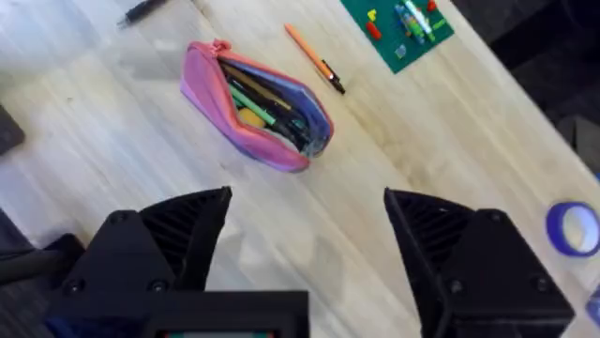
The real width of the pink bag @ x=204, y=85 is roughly 106 mm.
